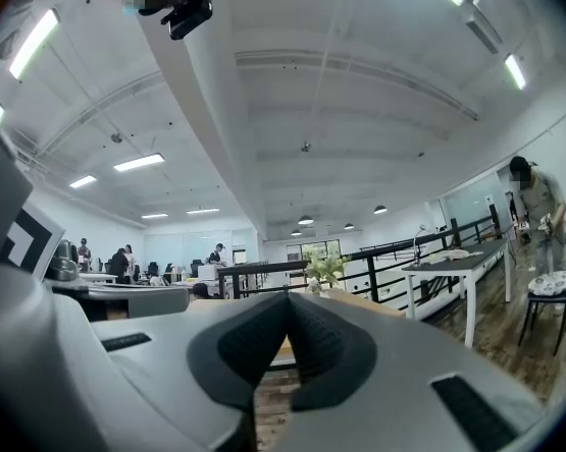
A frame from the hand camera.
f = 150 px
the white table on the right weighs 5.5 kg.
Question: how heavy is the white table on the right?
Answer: the white table on the right weighs 5.5 kg.

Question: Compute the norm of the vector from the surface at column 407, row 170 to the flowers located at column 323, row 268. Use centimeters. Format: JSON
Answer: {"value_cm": 644}

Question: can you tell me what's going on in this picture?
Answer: it's a wide-angle view of a bright, open office with a white ceiling, a black railing, some flowers, and people standing and working in the background.

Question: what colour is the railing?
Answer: black

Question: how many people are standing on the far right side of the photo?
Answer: there is one person standing on the far right.

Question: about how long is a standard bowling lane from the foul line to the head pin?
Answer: about 18 metres (60 feet)

